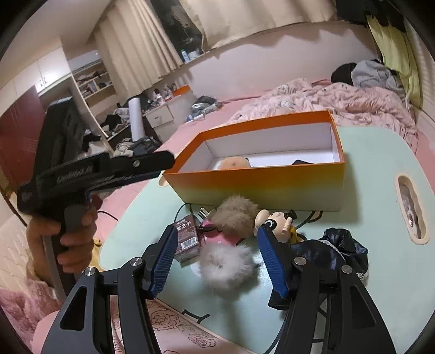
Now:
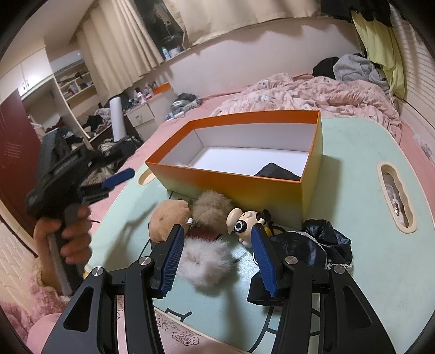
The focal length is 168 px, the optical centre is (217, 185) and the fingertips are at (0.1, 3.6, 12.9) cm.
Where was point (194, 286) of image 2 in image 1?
[215, 289]
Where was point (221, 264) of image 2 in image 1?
[244, 268]
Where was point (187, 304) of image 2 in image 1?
[206, 306]
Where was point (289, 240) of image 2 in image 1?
[312, 248]
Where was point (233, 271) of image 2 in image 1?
[254, 276]
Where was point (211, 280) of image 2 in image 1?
[233, 283]
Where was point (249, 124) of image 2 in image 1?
[271, 129]
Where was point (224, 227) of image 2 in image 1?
[249, 230]
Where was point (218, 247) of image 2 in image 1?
[242, 251]
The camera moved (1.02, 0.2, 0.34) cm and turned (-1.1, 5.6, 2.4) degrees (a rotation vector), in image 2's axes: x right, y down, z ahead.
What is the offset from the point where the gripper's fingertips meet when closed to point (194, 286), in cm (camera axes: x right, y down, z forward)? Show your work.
In image 1: (215, 289)
Lens distortion: too large to triangulate
Estimated depth ≈ 15.1 cm
Right of the camera ≈ -2.4 cm
Down from the camera ≈ 10.5 cm
From the fingertips = (right, down, depth) - fingertips = (-2.4, 10.5, 15.1) - (0.1, 3.6, 12.9) = (-2.5, 6.9, 2.2) cm
Between the fingers? no
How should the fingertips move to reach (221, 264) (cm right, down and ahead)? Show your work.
In image 1: (244, 268)
Lens distortion: too large to triangulate
Estimated depth ≈ 13.4 cm
Right of the camera ≈ 0.3 cm
Down from the camera ≈ 6.8 cm
From the fingertips = (right, down, depth) - fingertips = (0.3, 6.8, 13.4) - (0.1, 3.6, 12.9) = (0.2, 3.2, 0.5) cm
Between the fingers? no
